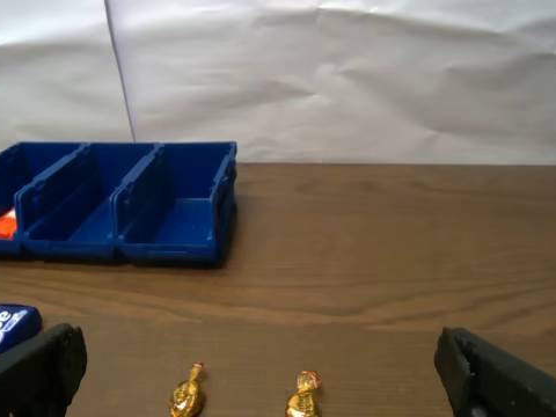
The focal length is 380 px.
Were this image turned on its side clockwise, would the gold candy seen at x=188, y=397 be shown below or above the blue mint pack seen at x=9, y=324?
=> below
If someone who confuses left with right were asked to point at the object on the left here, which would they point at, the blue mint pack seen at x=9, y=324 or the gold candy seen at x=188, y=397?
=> the gold candy
